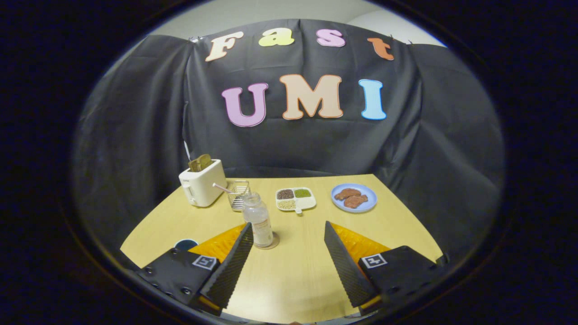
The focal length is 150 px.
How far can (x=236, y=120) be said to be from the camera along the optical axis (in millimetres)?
858

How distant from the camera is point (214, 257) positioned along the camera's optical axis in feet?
0.234

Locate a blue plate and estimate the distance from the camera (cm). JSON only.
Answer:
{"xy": [354, 197], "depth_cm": 53.9}

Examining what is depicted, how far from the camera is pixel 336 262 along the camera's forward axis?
9.2 centimetres

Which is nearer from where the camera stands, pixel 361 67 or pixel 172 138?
pixel 361 67

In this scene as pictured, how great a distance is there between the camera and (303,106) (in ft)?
2.510

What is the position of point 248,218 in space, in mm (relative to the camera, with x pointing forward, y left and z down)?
(299, 98, 126)

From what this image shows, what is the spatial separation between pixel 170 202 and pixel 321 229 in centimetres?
71.5

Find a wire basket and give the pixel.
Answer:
(238,193)

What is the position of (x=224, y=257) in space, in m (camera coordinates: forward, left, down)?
(0.073, 0.045, 0.068)

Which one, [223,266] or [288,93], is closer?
[223,266]

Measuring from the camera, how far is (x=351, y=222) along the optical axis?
0.436 metres

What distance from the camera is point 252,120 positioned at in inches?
33.14

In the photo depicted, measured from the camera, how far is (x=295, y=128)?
82.5 centimetres

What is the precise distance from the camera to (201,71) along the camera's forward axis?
0.702 m

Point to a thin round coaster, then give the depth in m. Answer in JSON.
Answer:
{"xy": [271, 247], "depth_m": 0.354}

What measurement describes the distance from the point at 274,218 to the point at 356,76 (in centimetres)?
93.4

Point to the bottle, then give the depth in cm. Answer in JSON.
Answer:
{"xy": [258, 220], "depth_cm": 29.9}

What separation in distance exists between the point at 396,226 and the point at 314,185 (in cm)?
44.0

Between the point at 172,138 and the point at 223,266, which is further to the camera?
the point at 172,138

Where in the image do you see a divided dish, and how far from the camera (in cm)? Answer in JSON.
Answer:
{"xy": [295, 199], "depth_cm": 56.8}

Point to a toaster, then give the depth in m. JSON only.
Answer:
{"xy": [202, 183], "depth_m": 0.501}

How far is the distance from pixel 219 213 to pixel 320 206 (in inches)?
15.52
